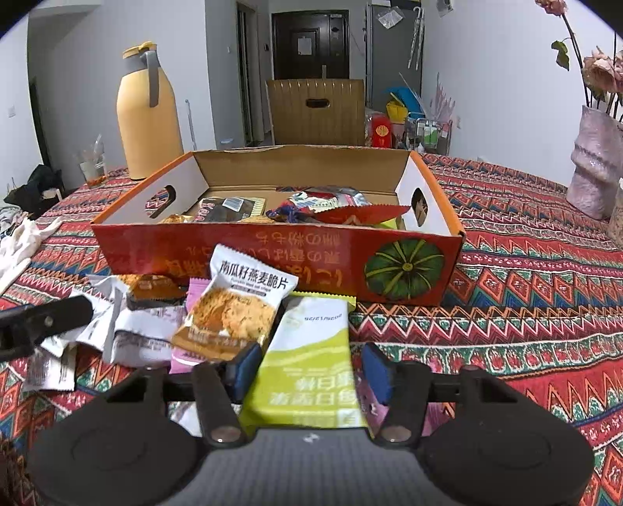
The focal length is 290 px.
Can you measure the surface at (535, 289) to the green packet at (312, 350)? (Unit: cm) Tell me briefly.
Close to 25.6 cm.
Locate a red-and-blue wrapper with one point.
(331, 204)
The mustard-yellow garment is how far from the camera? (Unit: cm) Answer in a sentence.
I'd need a view that shows the mustard-yellow garment, and this one doesn't.
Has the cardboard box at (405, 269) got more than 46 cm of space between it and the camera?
no
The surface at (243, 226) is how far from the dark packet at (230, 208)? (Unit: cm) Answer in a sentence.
I'd say 15.8 cm.
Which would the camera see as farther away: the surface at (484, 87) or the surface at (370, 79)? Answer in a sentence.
The surface at (370, 79) is more distant.
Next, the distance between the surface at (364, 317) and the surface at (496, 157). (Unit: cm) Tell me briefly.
About 133.1 cm apart.
